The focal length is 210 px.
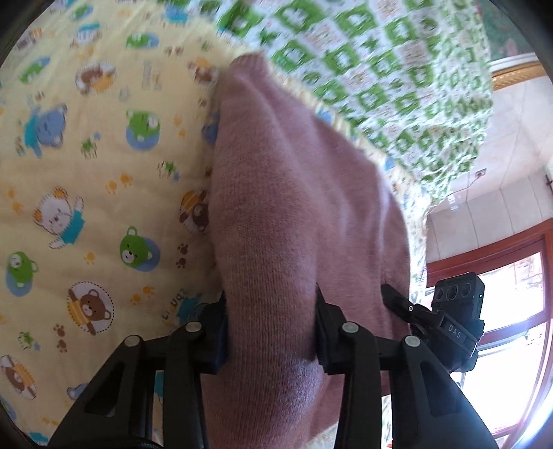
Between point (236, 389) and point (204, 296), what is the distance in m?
0.080

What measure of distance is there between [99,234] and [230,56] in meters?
0.190

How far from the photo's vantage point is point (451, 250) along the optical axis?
1.698m

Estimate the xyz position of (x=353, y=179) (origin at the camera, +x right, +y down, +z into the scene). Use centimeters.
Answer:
(8.4, -5.4, 20.6)

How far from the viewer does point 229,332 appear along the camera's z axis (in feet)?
0.262

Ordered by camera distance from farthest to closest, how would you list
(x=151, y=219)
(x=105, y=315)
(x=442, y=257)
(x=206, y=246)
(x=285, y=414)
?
(x=442, y=257) > (x=206, y=246) > (x=151, y=219) > (x=105, y=315) > (x=285, y=414)

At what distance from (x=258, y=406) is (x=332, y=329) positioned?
0.150 ft

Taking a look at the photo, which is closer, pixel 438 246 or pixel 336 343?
pixel 336 343

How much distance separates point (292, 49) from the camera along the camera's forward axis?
18.6 centimetres

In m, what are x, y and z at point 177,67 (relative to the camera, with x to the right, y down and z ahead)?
(-0.076, -0.132, 0.120)

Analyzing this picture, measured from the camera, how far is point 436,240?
1.856m

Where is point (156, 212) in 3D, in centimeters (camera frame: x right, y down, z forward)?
(-7.5, -1.2, 12.4)

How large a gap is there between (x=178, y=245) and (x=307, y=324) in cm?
9.6

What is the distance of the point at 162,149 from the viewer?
12.6 cm

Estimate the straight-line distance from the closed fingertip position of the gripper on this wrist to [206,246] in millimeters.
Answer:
54

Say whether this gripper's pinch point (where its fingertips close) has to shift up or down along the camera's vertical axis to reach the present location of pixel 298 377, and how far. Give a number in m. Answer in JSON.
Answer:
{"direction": "down", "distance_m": 0.025}

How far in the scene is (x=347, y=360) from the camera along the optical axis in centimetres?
6.3

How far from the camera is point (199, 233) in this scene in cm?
14.2

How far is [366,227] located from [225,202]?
15.5 cm

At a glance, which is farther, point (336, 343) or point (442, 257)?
point (442, 257)

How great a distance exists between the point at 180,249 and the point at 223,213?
5.8 cm

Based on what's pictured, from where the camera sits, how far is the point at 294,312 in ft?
0.264

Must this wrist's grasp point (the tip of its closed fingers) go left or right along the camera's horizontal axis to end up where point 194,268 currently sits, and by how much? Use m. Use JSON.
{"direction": "left", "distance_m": 0.053}

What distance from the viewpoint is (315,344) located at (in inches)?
3.22

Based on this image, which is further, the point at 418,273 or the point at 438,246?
the point at 438,246

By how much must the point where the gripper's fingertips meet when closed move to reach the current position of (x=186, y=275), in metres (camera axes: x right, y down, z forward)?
(-0.058, -0.005, 0.003)

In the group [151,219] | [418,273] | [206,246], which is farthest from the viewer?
[418,273]
